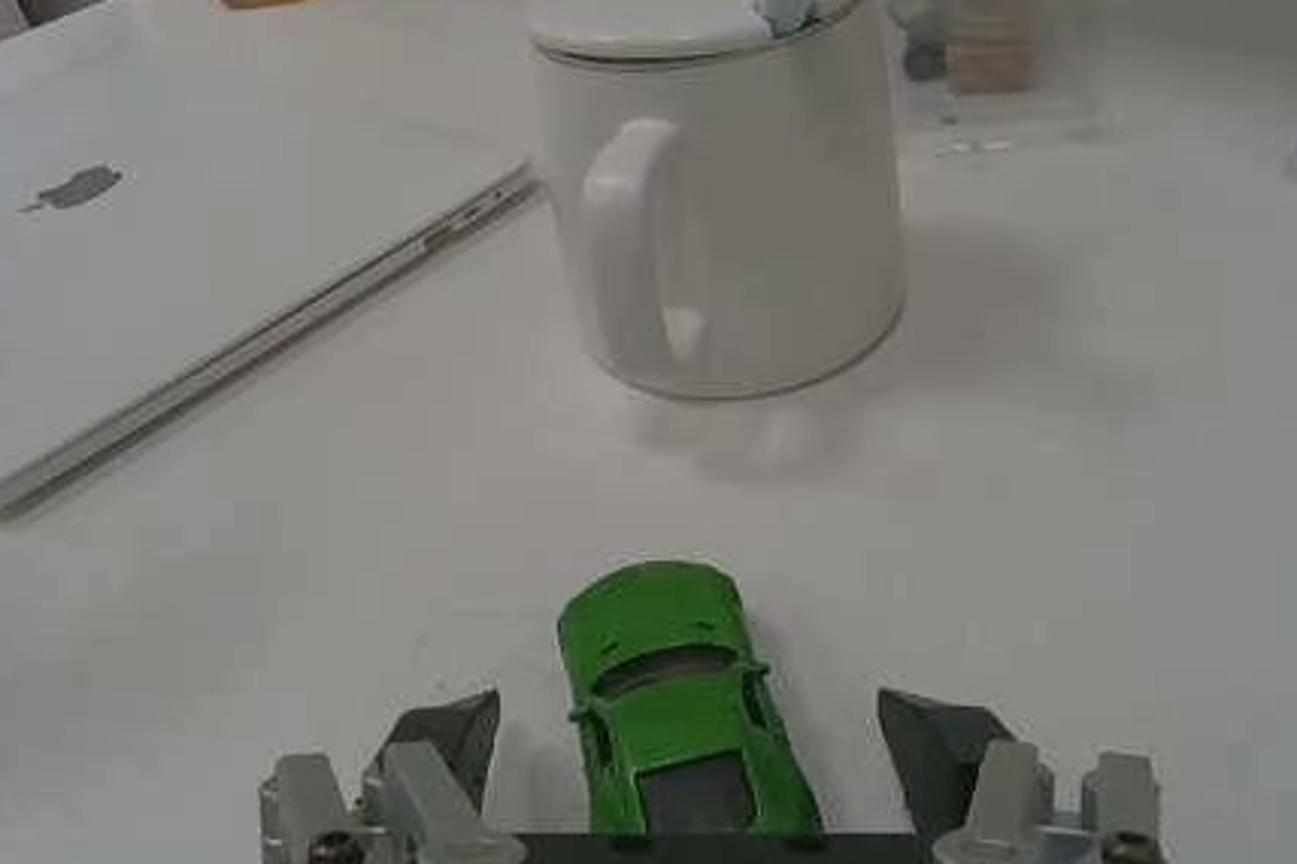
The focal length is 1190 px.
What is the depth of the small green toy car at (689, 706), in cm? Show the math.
Physical size ~ 3.6 cm
Opposite edges: (578, 729), (771, 690)
Size in pixels = sqrt((771 - 578)**2 + (729 - 690)**2) = 197 px
Distance = focal length * physical size / size in pixels = 1190 * 3.6 / 197 = 21.7 cm
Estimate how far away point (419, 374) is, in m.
0.34
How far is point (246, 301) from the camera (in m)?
0.37
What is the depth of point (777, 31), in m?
0.25
